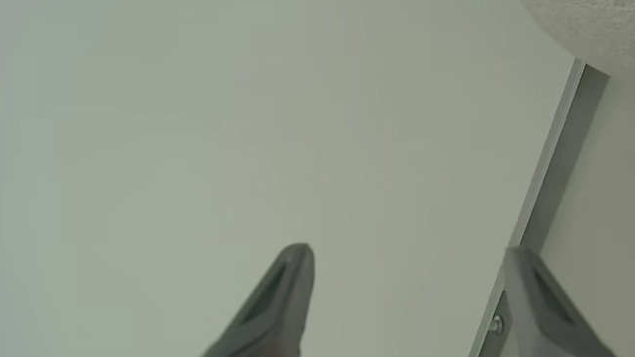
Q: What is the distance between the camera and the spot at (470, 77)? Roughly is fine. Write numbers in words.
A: Six hundred fifty-five millimetres.
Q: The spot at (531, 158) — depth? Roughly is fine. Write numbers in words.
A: Seven hundred six millimetres.
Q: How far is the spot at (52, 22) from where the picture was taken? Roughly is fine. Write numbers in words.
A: Six hundred six millimetres.
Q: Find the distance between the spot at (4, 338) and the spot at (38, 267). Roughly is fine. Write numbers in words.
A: One hundred forty-five millimetres.
